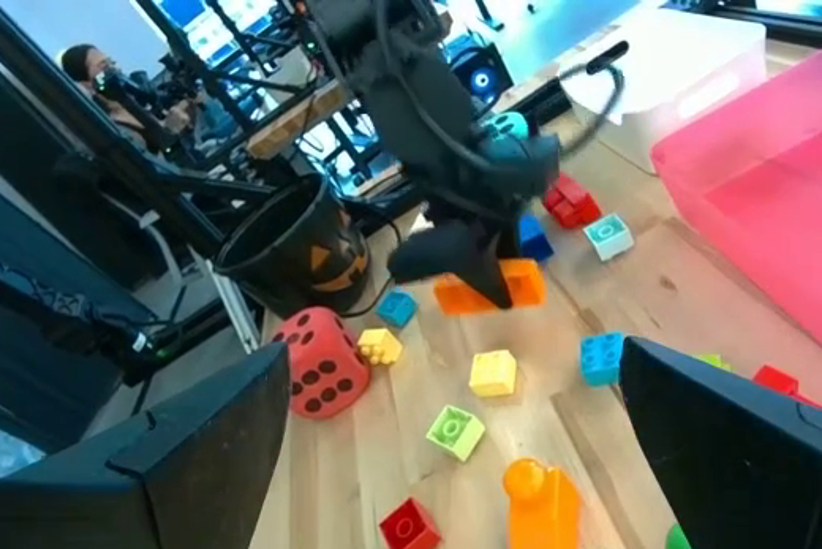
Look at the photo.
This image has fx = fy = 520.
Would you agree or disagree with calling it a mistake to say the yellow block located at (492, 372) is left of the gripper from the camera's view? agree
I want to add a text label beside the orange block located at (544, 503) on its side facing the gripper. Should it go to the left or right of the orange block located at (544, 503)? left
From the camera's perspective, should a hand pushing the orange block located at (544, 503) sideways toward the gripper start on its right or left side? right
